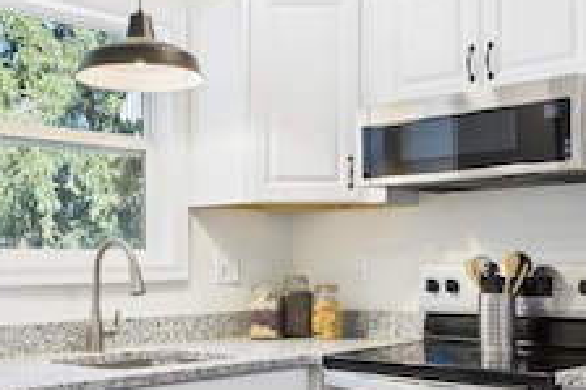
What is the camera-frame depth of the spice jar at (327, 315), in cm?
346.5
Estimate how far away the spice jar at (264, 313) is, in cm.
341.2
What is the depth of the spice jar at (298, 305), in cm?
347.9
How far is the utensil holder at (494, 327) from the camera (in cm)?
280.3
